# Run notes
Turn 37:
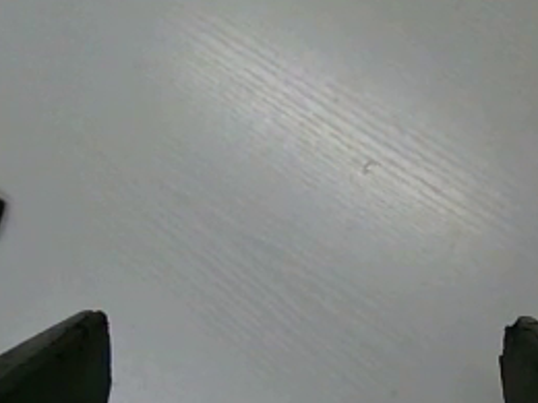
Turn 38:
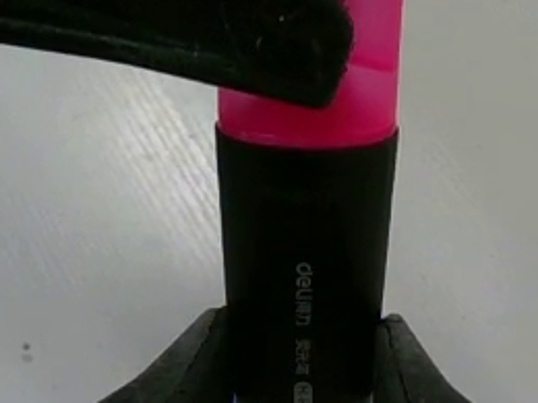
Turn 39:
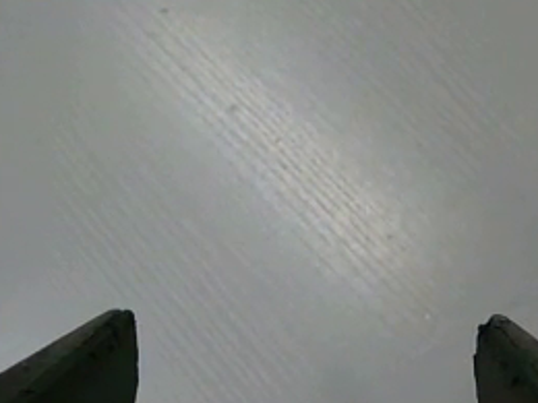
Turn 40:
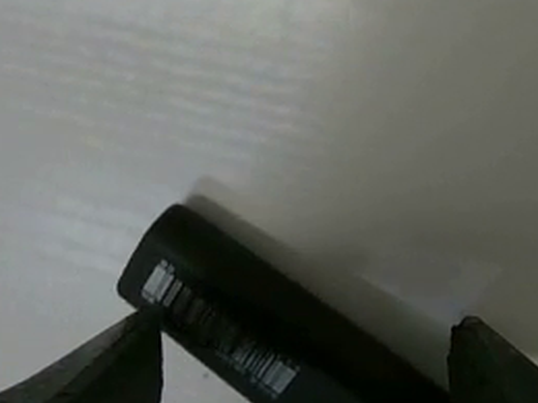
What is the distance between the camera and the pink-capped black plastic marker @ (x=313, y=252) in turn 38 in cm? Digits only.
12.7
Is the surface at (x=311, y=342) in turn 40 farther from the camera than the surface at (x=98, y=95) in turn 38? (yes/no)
no
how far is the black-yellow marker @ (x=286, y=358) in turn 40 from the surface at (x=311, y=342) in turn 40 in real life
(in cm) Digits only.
0.5
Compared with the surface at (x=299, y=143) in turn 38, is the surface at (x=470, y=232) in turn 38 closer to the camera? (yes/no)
no
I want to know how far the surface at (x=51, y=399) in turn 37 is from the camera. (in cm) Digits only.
12.1
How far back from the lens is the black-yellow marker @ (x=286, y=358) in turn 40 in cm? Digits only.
14.3
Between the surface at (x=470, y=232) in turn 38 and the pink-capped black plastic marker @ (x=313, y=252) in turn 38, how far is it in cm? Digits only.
26.7
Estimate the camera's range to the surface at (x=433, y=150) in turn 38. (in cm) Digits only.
39.1
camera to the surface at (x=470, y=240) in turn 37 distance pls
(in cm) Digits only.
36.9
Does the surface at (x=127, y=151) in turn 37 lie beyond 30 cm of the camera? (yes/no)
yes
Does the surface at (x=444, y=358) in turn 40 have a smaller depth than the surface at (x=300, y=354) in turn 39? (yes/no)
yes
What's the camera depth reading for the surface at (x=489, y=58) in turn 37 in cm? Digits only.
37.4
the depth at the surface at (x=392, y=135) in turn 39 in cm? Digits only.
33.2
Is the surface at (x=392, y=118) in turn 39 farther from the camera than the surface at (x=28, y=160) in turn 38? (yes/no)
no
